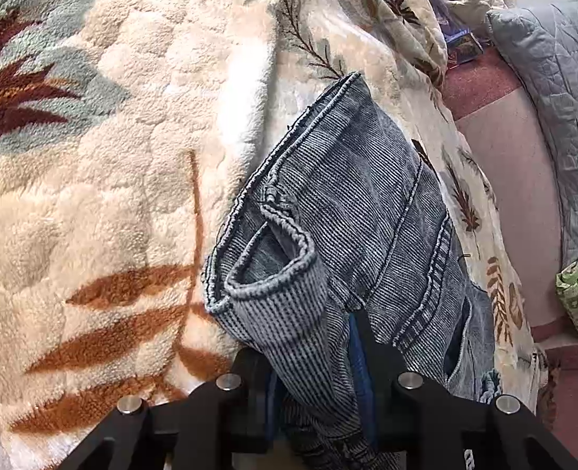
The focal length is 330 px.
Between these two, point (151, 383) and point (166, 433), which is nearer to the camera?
point (166, 433)

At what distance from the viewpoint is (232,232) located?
0.357 feet

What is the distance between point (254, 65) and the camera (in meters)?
0.142

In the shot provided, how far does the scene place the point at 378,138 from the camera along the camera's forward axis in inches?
6.40

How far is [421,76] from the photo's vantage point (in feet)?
1.268

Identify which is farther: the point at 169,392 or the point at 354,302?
the point at 354,302

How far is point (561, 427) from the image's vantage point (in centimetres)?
56.6

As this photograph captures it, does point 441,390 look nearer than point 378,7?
Yes

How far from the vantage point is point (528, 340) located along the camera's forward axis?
61.6cm

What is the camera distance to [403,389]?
73 mm

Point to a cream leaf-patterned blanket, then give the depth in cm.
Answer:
(67, 168), 8.3 cm

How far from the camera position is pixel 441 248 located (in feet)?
0.563

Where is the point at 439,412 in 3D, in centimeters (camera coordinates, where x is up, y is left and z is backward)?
(-4.2, -3.5, -6.3)

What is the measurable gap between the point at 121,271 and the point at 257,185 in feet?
0.191

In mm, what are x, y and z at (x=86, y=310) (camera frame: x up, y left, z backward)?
(-21, 59, -79)

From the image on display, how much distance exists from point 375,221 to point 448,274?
0.200ft

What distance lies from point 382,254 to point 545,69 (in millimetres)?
633

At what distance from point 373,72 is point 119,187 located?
23.1 centimetres

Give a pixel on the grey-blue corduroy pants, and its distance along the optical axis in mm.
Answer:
[368,221], 142 mm
